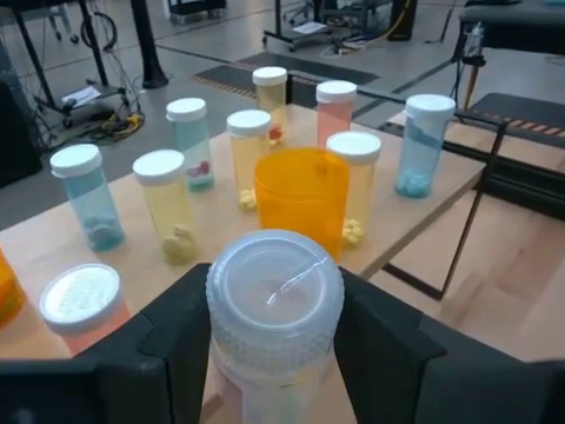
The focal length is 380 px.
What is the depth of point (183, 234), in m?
0.217
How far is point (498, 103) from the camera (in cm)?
249.3
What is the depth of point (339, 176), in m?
0.171
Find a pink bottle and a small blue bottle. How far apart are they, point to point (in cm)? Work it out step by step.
Pink bottle: at (334, 92), depth ~ 25.2 cm
Small blue bottle: at (75, 160), depth ~ 20.6 cm
Difference across the image ~ 16.1 cm
Depth difference = 25.2 - 20.6 = 4.6 cm
Total distance = sqrt(difference across the image**2 + depth difference**2) = sqrt(16.1**2 + 4.6**2) = 16.7 cm
